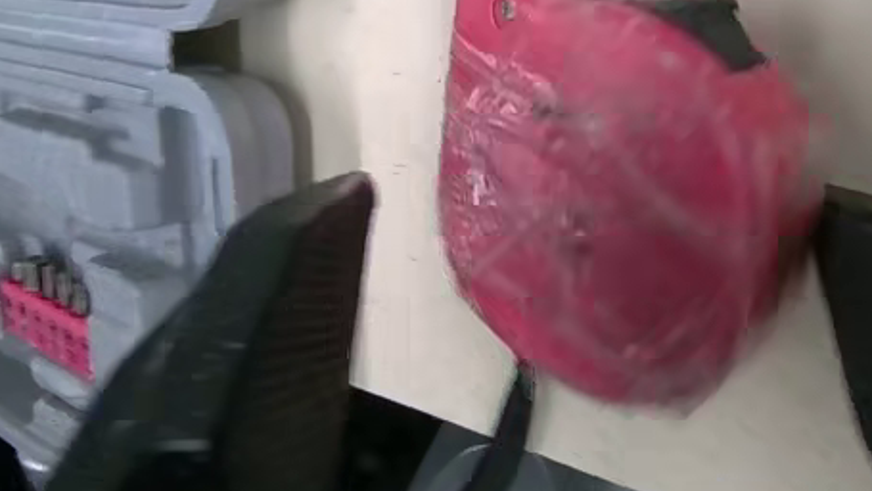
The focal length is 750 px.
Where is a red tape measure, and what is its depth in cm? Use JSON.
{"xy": [618, 185], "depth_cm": 8.7}
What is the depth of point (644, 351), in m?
0.088
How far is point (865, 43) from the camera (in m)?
0.101
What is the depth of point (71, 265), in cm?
20.3
